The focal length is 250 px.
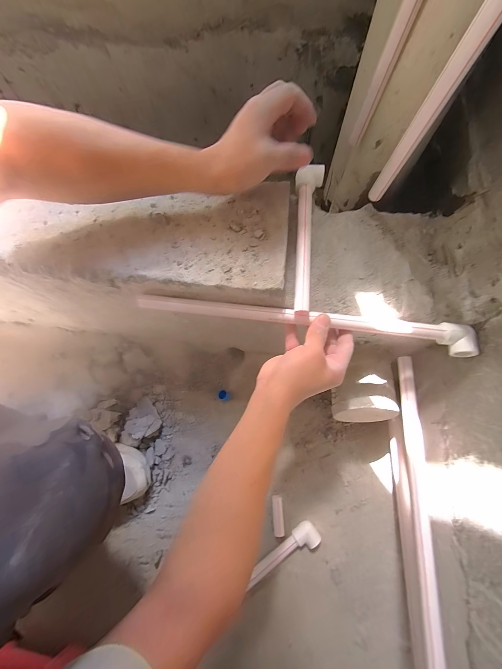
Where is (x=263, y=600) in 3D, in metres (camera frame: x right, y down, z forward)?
(0.024, 0.509, 0.471)

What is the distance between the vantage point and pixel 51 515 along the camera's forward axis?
163mm

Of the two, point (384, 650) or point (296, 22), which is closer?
point (384, 650)

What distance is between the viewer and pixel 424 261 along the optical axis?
0.368 meters

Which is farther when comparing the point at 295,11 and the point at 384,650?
the point at 295,11

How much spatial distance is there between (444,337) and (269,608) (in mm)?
580

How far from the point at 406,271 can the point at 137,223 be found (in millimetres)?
398

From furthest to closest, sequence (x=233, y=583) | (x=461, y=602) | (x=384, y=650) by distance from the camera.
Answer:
(x=384, y=650) → (x=461, y=602) → (x=233, y=583)

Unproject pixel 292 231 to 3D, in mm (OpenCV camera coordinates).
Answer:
(63, -156, 373)

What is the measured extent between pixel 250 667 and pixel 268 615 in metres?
0.083

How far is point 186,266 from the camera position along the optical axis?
0.330 metres

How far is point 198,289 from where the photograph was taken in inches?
13.02

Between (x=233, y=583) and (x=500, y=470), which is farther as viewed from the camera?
(x=500, y=470)

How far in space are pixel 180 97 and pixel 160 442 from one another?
2.860 ft

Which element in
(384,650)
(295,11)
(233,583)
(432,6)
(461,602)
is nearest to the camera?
(233,583)

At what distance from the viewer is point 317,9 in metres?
0.469

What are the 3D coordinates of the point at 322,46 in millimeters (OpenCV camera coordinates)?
(150, -604, 516)

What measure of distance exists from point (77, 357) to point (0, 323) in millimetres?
216

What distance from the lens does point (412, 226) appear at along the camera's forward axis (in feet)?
1.272

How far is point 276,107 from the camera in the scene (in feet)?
0.896

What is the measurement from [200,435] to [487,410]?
1.684ft

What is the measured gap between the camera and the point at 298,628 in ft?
1.484

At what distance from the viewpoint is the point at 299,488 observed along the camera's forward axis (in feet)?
1.715
